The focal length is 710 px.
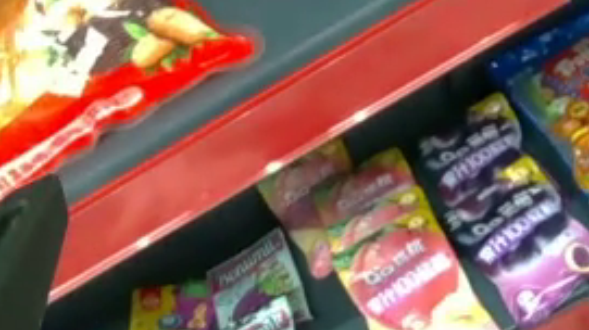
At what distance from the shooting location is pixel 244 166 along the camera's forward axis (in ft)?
1.216

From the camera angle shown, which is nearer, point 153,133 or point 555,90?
point 153,133

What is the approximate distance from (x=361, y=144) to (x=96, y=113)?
0.491m

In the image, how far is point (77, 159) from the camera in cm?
38.6

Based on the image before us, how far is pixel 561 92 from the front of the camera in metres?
0.758

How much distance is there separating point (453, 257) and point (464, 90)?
0.694ft

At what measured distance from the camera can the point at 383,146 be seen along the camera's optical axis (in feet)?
2.766

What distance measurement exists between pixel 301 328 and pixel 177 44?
1.468 ft

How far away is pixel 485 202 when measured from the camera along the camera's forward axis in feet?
2.433

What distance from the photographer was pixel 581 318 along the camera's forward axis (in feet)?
2.172

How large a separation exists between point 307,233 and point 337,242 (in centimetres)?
5.7

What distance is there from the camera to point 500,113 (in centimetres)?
78.8

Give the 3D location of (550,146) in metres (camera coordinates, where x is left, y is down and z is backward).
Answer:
(-0.263, -0.017, -0.745)

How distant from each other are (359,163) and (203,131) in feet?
1.635

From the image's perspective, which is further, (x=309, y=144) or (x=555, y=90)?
(x=555, y=90)

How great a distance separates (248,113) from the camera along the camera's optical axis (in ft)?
1.188

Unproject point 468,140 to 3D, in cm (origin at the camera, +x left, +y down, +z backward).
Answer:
(-18.9, -2.4, -79.1)

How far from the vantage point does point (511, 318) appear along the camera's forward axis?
0.669 meters

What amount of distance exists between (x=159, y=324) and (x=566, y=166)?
470 millimetres

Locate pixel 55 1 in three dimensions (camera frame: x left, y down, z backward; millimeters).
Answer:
(121, -81, -373)
